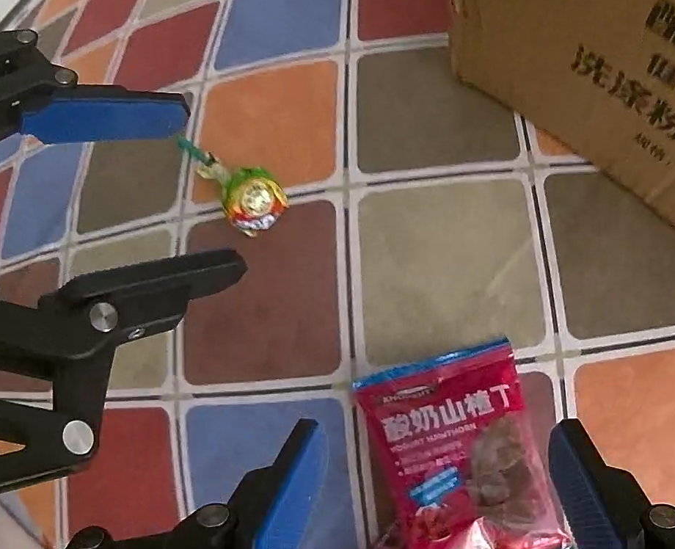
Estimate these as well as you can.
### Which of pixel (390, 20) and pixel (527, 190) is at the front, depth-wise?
pixel (527, 190)

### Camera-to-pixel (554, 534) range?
11.6 cm

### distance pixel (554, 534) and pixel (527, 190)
12.8 cm

